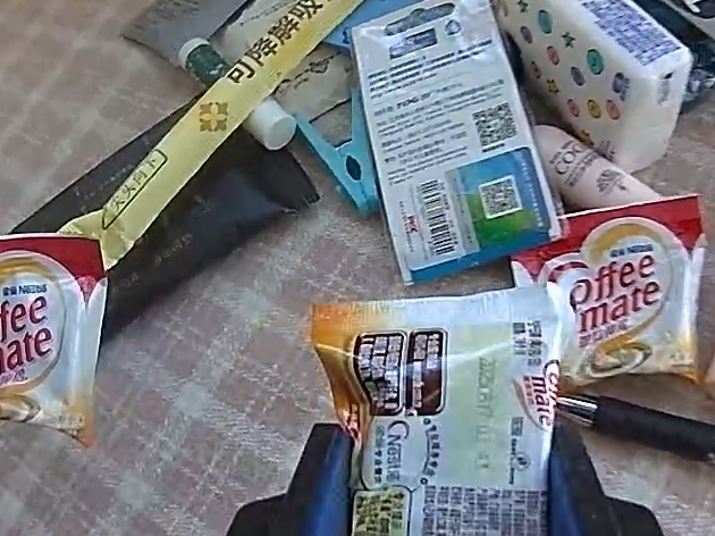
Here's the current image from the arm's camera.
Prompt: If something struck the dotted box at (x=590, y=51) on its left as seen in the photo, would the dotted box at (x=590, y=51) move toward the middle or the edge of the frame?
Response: the edge

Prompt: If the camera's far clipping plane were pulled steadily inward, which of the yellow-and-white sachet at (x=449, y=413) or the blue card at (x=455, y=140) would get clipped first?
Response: the blue card

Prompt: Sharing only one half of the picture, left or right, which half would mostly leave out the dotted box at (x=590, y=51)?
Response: left

